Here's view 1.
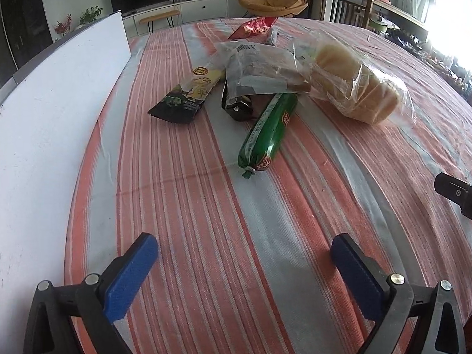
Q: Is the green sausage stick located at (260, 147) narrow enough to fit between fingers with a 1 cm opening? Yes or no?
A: no
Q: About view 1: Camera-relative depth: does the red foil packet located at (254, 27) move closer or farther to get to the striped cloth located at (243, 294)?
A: closer
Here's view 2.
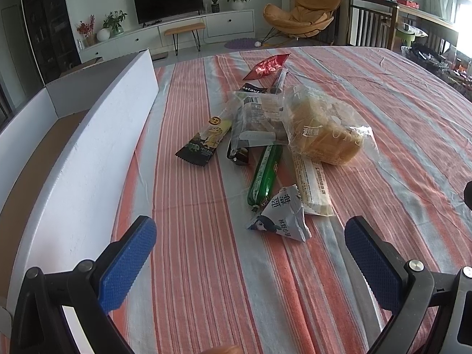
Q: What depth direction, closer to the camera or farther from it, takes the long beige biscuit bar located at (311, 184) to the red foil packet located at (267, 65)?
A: farther
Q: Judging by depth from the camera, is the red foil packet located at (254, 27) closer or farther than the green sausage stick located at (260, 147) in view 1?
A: farther
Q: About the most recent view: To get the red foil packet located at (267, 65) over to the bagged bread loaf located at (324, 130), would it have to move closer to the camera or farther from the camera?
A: closer
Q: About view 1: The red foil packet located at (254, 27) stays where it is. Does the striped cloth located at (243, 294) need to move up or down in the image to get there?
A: up
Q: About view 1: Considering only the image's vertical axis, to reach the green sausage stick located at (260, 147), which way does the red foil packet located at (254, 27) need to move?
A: down
